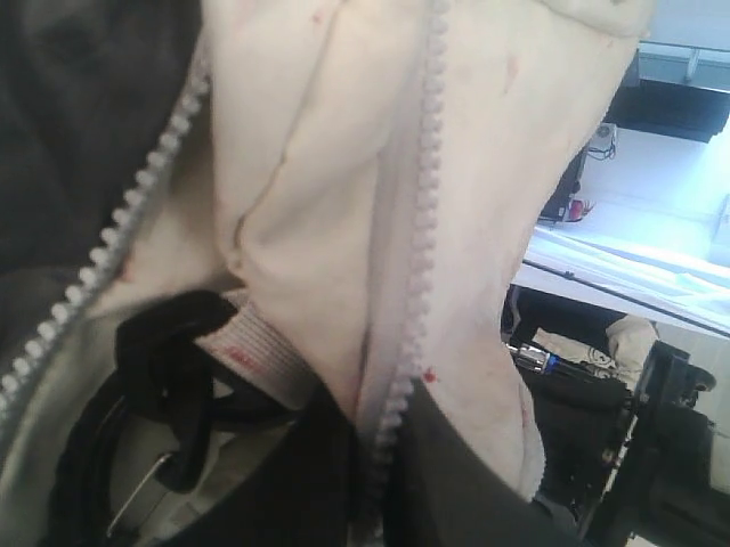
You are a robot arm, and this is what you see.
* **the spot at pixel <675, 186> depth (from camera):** 4.0 m
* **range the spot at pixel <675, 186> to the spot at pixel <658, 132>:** 0.4 m
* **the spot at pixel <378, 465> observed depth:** 0.1 m
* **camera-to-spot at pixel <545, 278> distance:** 2.5 m
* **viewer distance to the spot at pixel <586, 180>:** 4.2 m
